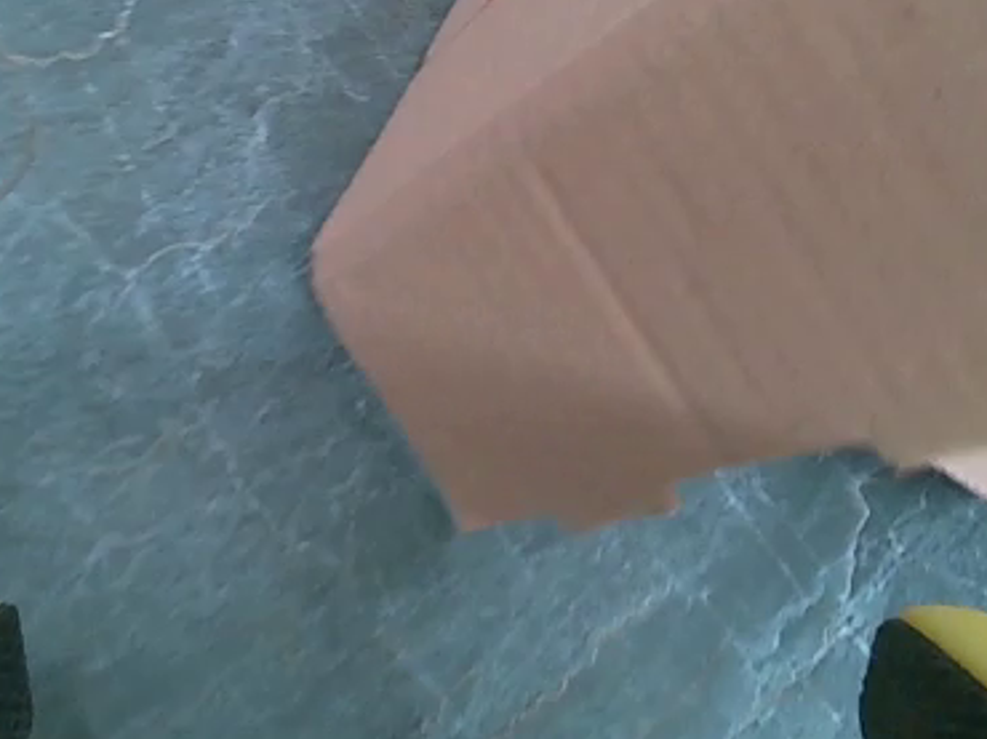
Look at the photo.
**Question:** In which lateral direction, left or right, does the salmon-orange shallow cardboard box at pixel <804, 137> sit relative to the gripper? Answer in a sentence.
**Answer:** To line up with the salmon-orange shallow cardboard box at pixel <804, 137>, the gripper must shift right.

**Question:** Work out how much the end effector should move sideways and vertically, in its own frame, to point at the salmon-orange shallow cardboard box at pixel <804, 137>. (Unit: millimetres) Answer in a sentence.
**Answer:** To center the salmon-orange shallow cardboard box at pixel <804, 137> on the tool axis, the gripper moves 26 millimetres right and 47 millimetres up.

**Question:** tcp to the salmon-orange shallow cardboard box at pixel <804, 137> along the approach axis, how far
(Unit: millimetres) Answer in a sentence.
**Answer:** Counting only the direction the gripper points, the salmon-orange shallow cardboard box at pixel <804, 137> is ahead of the jaw tips by 5 millimetres.

